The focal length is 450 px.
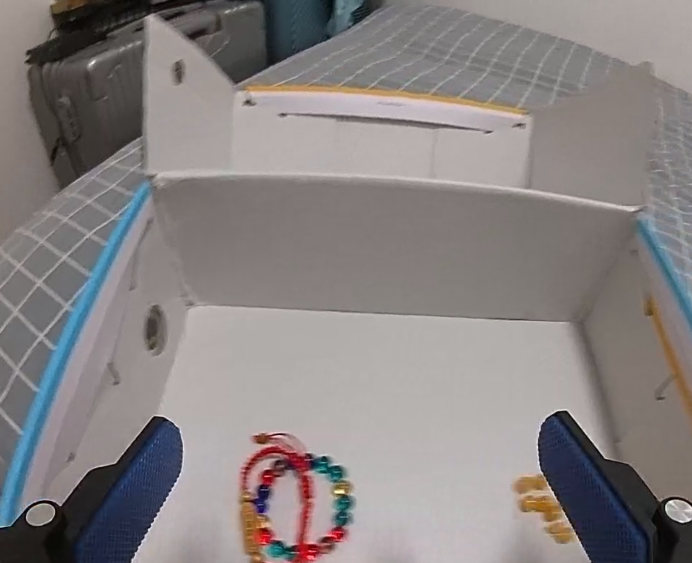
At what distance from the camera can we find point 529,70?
843 millimetres

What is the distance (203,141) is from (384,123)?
0.677 feet

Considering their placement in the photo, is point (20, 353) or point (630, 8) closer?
point (20, 353)

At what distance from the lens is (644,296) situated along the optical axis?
0.823ft

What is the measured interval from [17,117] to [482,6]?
3.852 ft

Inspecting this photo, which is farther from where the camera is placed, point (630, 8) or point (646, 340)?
point (630, 8)

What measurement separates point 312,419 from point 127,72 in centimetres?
61.7

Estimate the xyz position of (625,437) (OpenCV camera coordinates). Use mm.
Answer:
(198, 109, 255)

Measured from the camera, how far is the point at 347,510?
0.23 metres

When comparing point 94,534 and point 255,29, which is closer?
point 94,534

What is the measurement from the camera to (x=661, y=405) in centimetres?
22.0

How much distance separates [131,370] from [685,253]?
0.60 meters

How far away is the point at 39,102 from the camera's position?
0.64 meters

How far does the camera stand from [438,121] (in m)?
0.47

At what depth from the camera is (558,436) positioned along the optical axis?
0.316 feet

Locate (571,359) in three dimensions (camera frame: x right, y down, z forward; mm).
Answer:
(178, 61, 316)

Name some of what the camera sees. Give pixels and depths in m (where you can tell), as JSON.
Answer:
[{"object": "multicoloured bead bracelet", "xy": [341, 506]}, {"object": "gold charm", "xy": [251, 522], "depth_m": 0.225}, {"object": "white cardboard box", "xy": [391, 253], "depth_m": 0.300}]

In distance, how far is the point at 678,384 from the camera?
0.20 metres
